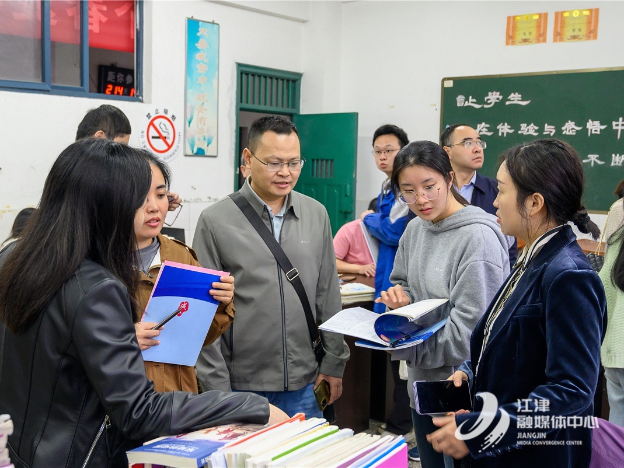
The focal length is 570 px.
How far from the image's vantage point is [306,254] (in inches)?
80.1

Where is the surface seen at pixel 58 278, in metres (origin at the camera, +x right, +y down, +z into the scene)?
(-0.48, 0.08, 1.08)

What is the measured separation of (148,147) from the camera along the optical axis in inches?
199

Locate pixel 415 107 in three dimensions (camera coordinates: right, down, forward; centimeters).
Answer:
(107, -130, 590)

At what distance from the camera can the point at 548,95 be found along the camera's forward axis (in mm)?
5014

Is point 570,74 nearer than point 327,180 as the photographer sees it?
Yes

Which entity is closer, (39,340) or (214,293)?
(39,340)

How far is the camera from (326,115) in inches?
243

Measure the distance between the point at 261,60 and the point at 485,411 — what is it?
533 cm

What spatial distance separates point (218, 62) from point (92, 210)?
4.78 metres

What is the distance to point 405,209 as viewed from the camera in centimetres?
314

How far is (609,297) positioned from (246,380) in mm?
1400

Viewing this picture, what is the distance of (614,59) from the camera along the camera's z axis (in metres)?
4.71

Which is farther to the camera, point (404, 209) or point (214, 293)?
point (404, 209)

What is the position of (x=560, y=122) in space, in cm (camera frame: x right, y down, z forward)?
(215, -97, 497)

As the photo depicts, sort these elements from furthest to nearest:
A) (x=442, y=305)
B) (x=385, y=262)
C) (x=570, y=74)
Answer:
(x=570, y=74)
(x=385, y=262)
(x=442, y=305)

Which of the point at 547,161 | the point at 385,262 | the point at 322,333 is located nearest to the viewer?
the point at 547,161

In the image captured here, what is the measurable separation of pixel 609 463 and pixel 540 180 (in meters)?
0.66

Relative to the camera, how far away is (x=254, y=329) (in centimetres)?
195

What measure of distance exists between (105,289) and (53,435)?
300 millimetres

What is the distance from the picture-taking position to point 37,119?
437cm

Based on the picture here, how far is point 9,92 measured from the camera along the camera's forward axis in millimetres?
4201

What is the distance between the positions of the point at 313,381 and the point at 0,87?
139 inches
